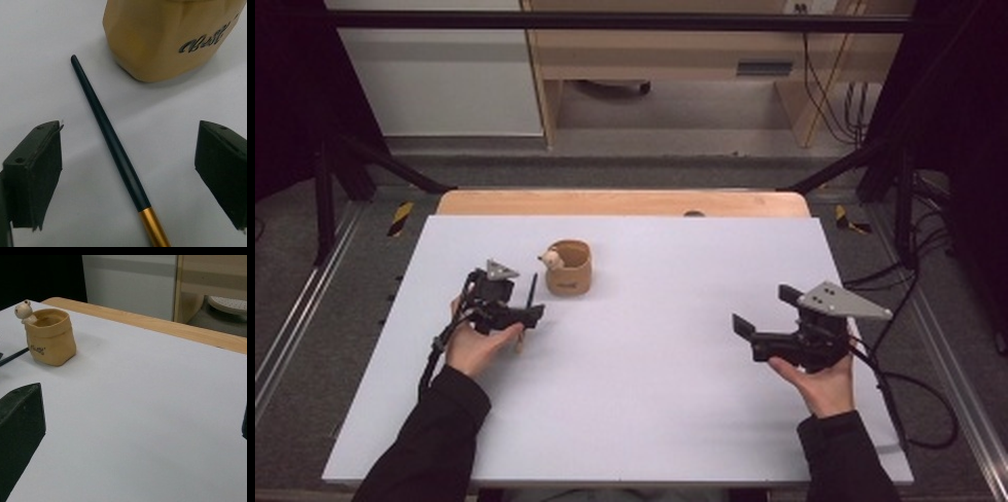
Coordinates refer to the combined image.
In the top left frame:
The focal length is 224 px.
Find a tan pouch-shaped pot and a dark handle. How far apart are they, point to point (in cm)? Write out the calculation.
Tan pouch-shaped pot: pixel (170, 36), depth ~ 11.3 cm
Dark handle: pixel (104, 121), depth ~ 13.5 cm
Gap in the image plane ~ 5.4 cm
Depth gap = 13.5 - 11.3 = 2.2 cm
Distance = sqrt(gap in the image plane**2 + depth gap**2) = sqrt(5.4**2 + 2.2**2) = 5.8 cm
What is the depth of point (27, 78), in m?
0.15
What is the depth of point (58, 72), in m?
0.16
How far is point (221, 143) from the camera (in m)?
0.08
